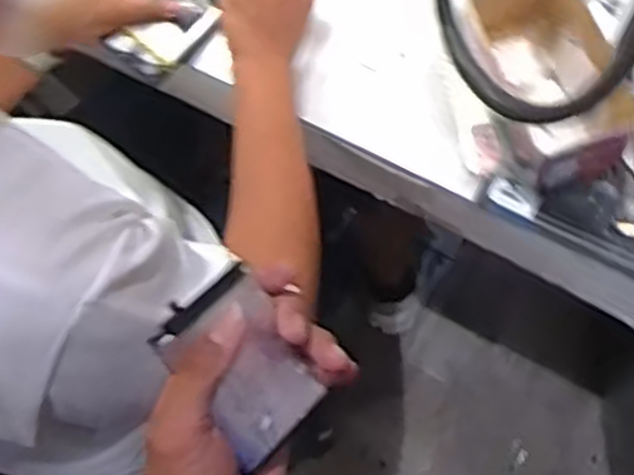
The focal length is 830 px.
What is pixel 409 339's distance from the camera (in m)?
1.496

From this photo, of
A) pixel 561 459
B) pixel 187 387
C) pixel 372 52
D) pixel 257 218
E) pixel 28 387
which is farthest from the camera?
pixel 561 459

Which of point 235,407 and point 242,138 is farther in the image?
point 242,138

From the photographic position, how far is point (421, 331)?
1.514 m

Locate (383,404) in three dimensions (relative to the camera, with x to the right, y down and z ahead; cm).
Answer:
(11.7, 28.6, 144.7)

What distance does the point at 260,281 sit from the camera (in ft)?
1.439

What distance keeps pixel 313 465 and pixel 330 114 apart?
80.5 centimetres

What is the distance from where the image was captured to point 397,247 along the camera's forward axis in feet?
4.223

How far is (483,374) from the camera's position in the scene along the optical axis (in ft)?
4.900

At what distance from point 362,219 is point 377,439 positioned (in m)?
0.429

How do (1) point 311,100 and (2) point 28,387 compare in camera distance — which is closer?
(2) point 28,387

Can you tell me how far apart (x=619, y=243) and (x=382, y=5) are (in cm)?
34.0

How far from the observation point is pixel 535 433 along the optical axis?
4.746 feet

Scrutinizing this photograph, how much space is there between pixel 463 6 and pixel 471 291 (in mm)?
841

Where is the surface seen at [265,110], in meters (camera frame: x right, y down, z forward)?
(-0.045, -0.114, 0.753)

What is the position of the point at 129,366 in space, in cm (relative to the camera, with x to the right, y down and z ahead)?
(-11.9, 8.3, 56.1)

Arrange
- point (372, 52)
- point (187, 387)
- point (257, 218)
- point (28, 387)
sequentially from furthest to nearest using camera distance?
point (372, 52), point (257, 218), point (28, 387), point (187, 387)

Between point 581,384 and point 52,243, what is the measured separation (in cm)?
112.0

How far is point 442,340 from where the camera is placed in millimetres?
1511

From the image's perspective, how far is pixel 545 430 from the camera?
1.444 metres

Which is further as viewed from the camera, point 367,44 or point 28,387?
point 367,44

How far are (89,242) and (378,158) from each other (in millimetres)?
322

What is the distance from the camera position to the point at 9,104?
0.843 meters
